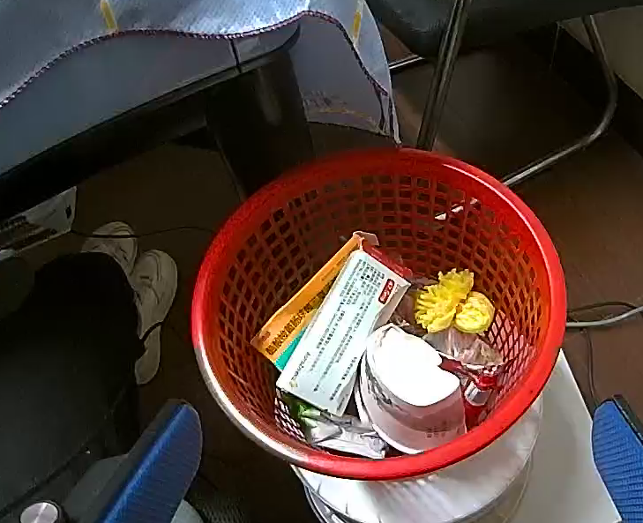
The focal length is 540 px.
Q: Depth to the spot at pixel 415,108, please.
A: 114.1 centimeters.
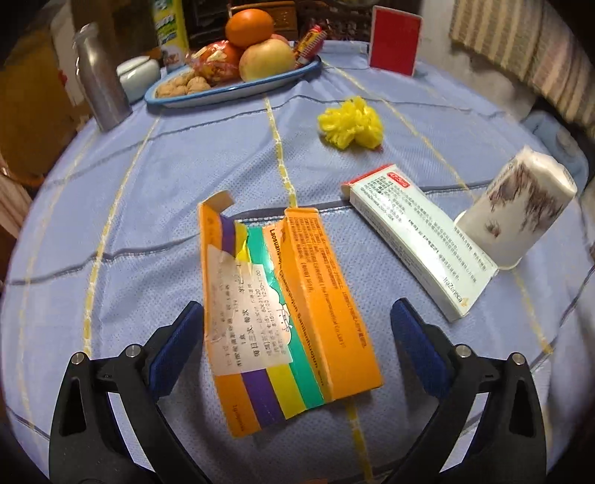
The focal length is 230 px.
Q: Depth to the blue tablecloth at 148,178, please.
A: 17.3 centimeters.
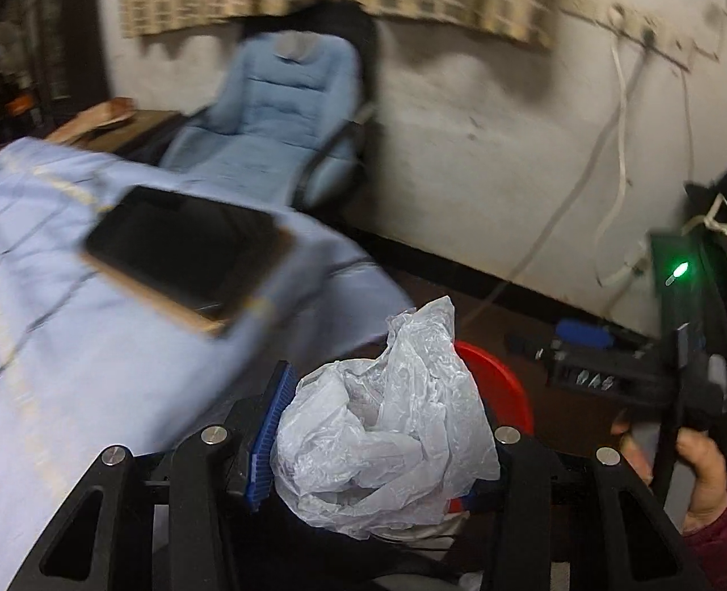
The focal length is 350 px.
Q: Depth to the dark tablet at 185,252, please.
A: 18.9 centimeters.
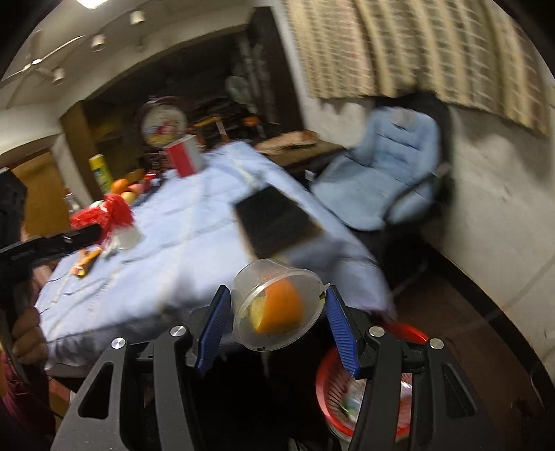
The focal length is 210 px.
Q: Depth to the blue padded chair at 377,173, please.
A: 91.4 centimeters.
